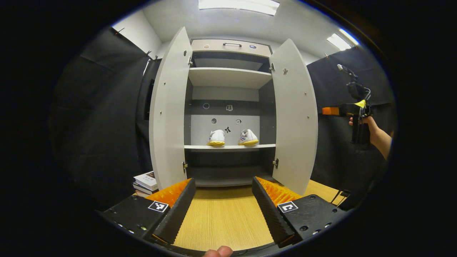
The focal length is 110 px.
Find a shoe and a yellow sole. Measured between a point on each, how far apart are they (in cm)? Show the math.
Shoe: at (248, 138), depth: about 48.1 cm
Yellow sole: at (216, 144), depth: about 48.1 cm
Gap in the image plane: about 13.8 cm
Depth gap = 48.1 - 48.1 = 0.0 cm
Distance = sqrt(gap in the image plane^2 + depth gap^2) = sqrt(13.8^2 + 0.0^2) = 13.8 cm
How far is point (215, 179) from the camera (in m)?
0.51
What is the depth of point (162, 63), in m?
0.23
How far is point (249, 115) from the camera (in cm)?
79.3
